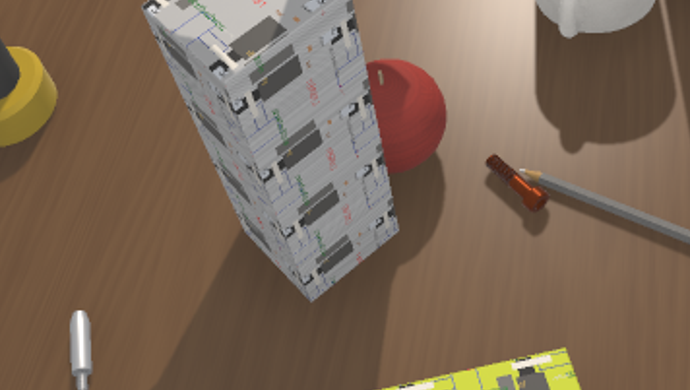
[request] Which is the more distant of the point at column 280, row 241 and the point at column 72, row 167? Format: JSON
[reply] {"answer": "point at column 72, row 167"}
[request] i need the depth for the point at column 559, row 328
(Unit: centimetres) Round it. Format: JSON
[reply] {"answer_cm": 54}
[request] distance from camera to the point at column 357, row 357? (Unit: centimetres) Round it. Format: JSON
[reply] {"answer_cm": 55}
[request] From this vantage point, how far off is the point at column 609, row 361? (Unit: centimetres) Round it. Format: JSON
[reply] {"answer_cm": 53}
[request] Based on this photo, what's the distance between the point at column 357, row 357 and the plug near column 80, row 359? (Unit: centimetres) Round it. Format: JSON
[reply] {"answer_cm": 17}
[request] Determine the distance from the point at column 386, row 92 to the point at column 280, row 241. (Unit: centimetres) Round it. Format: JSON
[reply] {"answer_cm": 11}
